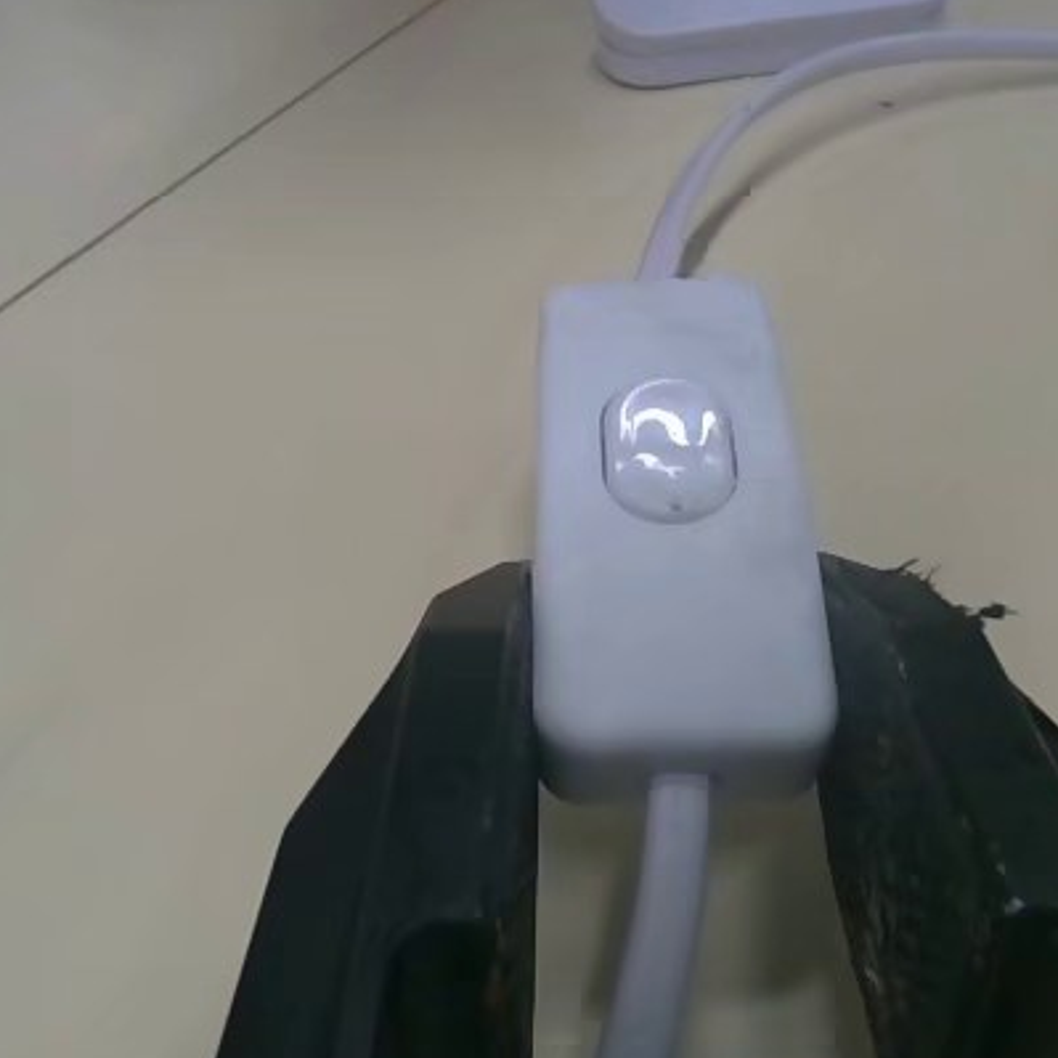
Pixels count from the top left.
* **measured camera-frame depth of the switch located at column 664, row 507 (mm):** 85
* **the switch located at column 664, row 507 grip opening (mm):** 22
